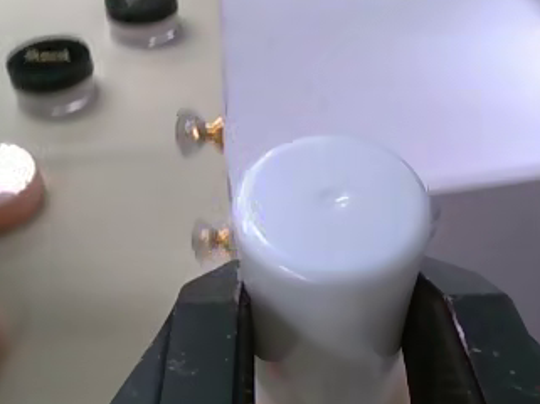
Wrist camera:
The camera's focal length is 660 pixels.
Depth to the surface at (x=19, y=386), please. Answer in a sentence. Relative to the camera, the surface at (x=19, y=386) sits at a depth of 270 mm.
How far is the surface at (x=52, y=69) from where the picture was taken? Answer in a sentence. Seen from the camera, the surface at (x=52, y=69) lies at a depth of 408 mm.
How far off is the surface at (x=492, y=54) from whoever took this picture? Answer in a sentence. From where the picture was taken, the surface at (x=492, y=54) is about 224 mm away.
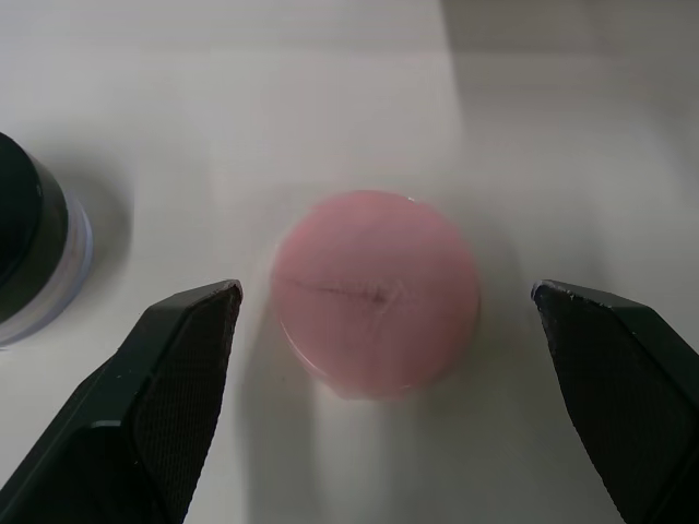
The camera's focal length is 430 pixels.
Depth to the surface at (x=421, y=443), please. Answer in a sentence. Relative to the camera, the surface at (x=421, y=443) sits at a depth of 110 mm.
How far is the surface at (x=260, y=301) from where the picture was taken? Answer in a sentence. Seen from the camera, the surface at (x=260, y=301) lies at a depth of 119 mm.
How far off is the surface at (x=471, y=129) from whoever took this picture? Answer in a sentence. From where the picture was taken, the surface at (x=471, y=129) is about 152 mm away.
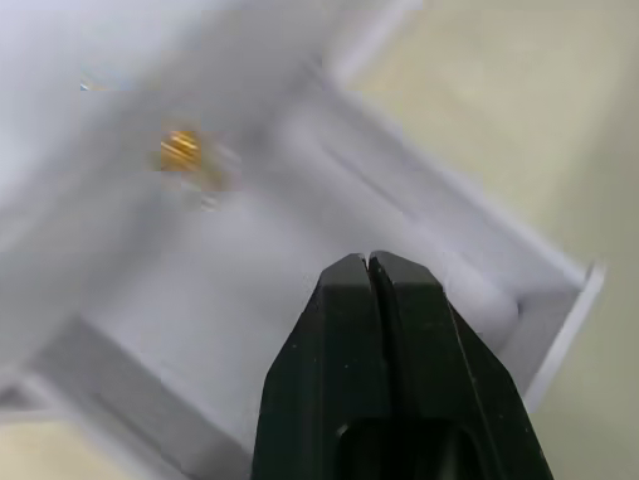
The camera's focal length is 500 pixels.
Depth to the surface at (x=510, y=321), please. Answer in a sentence. Relative to the camera, the surface at (x=510, y=321) sits at a depth of 200 mm.
How far is the surface at (x=388, y=302) from where the picture was taken? Answer in a sentence. Seen from the camera, the surface at (x=388, y=302) lies at a depth of 73 mm.
How far off is the surface at (x=106, y=352) from whoever took this picture? Answer in a sentence. From where the picture was taken, the surface at (x=106, y=352) is about 177 mm away.
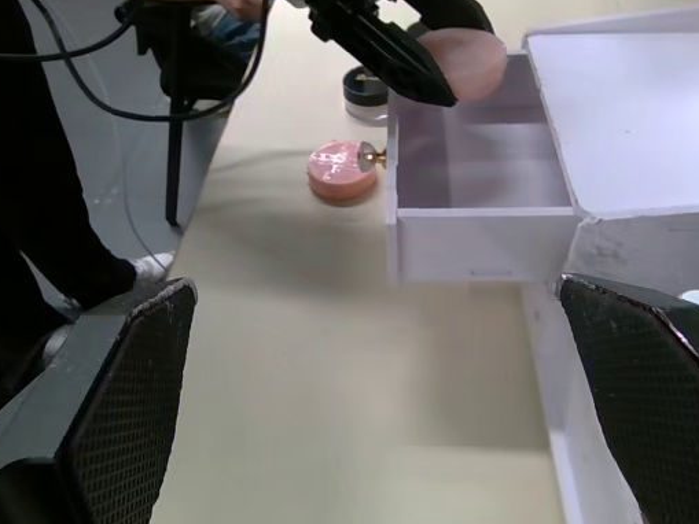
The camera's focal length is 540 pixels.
Depth to the surface at (x=636, y=129), please. Answer in a sentence. Relative to the camera, the surface at (x=636, y=129) sits at a depth of 260 mm.
How far is the surface at (x=397, y=401) from where the picture was taken? Answer in a sentence. Seen from the camera, the surface at (x=397, y=401) lies at a depth of 310 mm.
How far off is the surface at (x=585, y=126) from whoever took this picture? Answer in a sentence. From where the picture was taken, the surface at (x=585, y=126) is about 264 mm away.
